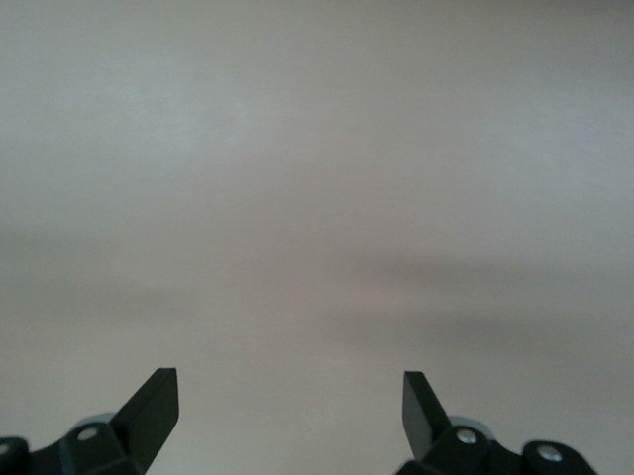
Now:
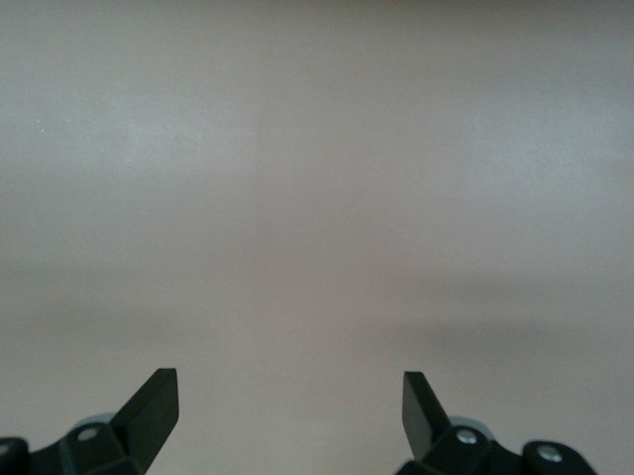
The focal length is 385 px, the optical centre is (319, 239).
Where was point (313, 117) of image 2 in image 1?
[443, 103]
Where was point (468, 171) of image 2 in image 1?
[608, 172]
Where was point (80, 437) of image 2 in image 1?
on the gripper
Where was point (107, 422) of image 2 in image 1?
on the gripper
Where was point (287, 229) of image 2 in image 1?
[404, 226]
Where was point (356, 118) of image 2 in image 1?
[490, 107]
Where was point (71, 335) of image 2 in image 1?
[158, 332]
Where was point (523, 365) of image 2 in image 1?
out of view
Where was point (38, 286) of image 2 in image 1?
[124, 277]
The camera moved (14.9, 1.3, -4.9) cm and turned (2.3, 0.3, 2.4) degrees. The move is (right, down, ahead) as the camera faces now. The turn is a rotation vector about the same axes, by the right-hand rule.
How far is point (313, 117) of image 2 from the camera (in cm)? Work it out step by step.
In image 1: (443, 103)
Lens distortion: small
Corrected for the turn = (443, 103) rotated by (-2.3, -0.3, -2.4) degrees = (434, 115)
Parallax in x = 434 - 313 = 121 px
Pixels from centre = 434 - 319 = 115 px
Depth = (focal length · move right - pixels from centre · move ahead) / parallax = (385 · 14.9 - 115 · (-4.9)) / 121 = (5736.5 - (-563.5)) / 121 = 6300 / 121 = 52.1 cm
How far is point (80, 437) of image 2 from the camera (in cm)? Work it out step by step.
In image 1: it moves with the camera, so can't triangulate
Depth ≈ 10.2 cm
